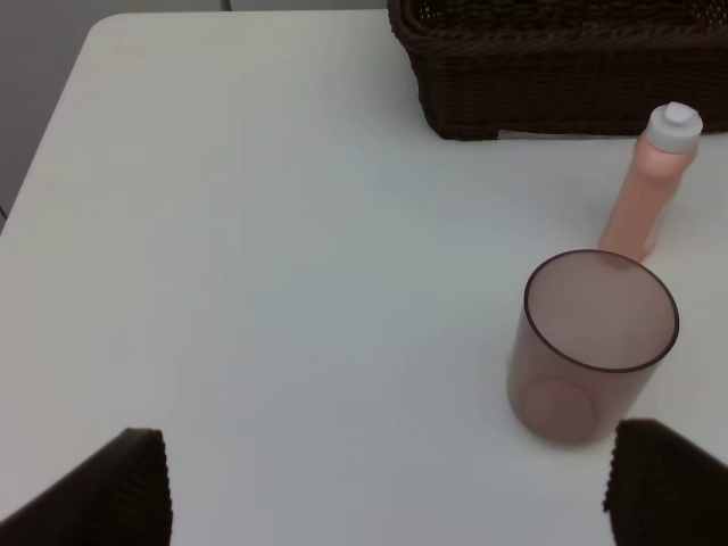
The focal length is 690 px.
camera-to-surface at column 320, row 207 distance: 50.8cm.
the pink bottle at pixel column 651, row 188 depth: 40.8cm.
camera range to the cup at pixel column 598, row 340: 38.4cm.
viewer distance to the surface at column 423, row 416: 39.6cm.
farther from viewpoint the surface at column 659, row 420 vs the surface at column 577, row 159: The surface at column 577, row 159.
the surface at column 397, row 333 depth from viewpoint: 43.3cm.
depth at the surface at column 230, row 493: 37.1cm.
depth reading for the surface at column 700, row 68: 47.9cm.
